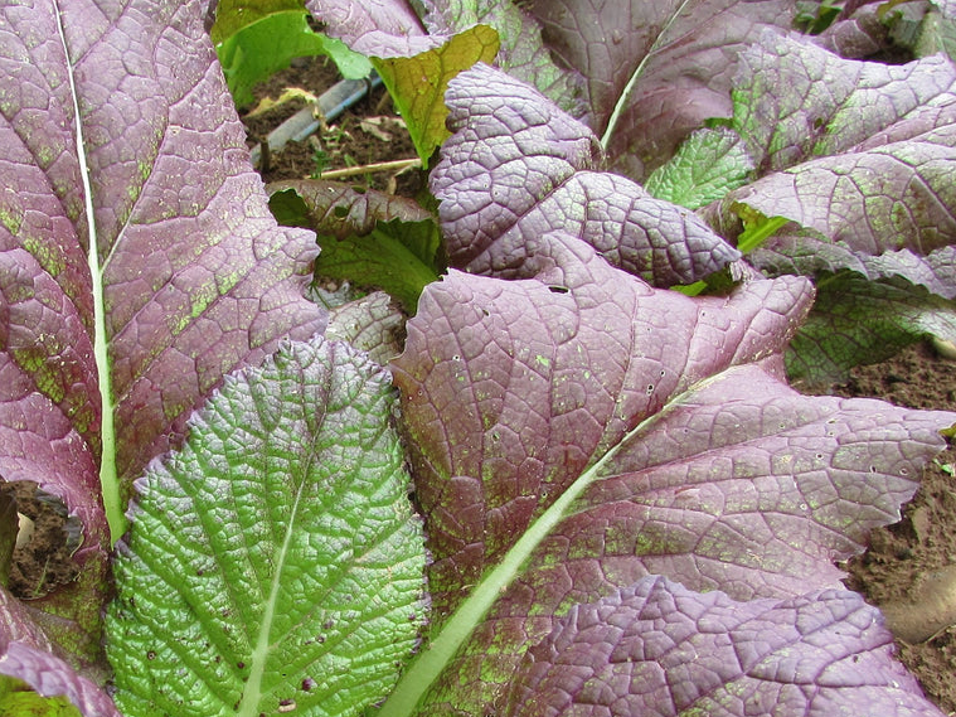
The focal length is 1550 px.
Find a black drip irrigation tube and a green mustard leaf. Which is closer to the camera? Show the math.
Black drip irrigation tube: pixel (316, 116), depth ≈ 79.2 cm
Green mustard leaf: pixel (273, 562), depth ≈ 44.6 cm
Comparison: 44.6 < 79.2
Closer to the camera: green mustard leaf
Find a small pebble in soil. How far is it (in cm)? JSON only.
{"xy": [942, 604], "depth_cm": 60.8}
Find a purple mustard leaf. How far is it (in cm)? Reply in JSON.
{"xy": [43, 188], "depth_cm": 46.3}
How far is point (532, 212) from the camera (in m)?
0.504
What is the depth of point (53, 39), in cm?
47.2
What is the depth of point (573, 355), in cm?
47.6
